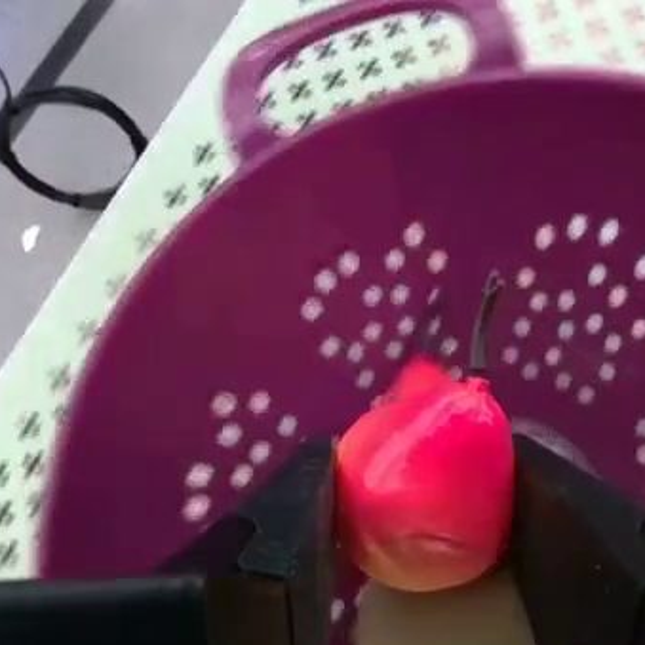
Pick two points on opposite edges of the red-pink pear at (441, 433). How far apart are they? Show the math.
True size: about 2.5 cm
Edges: (343, 433), (510, 433)
Size in the image = 510 - 343 = 167 px
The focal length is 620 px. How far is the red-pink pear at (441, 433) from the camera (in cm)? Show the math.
Distance from the camera = focal length * true size / size in the image = 620 * 2.5 / 167 = 9.3 cm
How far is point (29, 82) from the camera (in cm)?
142.3
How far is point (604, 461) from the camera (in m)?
0.134
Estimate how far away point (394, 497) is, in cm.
8.8
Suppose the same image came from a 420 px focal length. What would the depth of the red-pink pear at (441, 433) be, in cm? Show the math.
Distance from the camera = focal length * true size / size in the image = 420 * 2.5 / 167 = 6.3 cm
